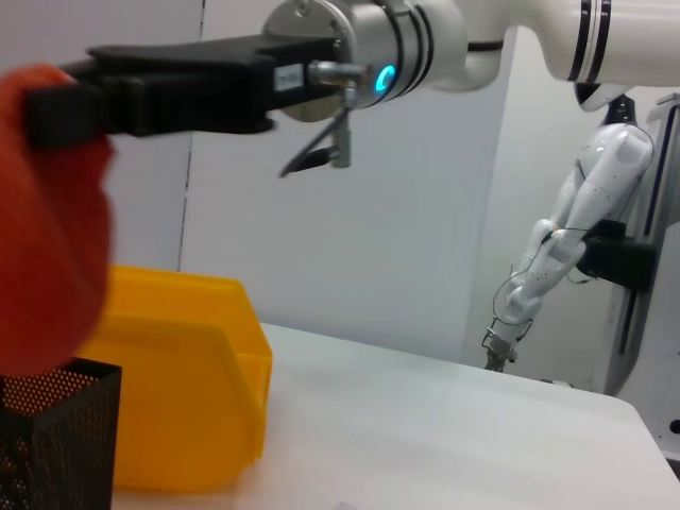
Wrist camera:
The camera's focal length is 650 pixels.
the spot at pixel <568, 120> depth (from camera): 239.7cm
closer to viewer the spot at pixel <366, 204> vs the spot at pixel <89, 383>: the spot at pixel <89, 383>
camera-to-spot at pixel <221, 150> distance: 88.1cm
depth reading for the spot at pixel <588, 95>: 195.7cm
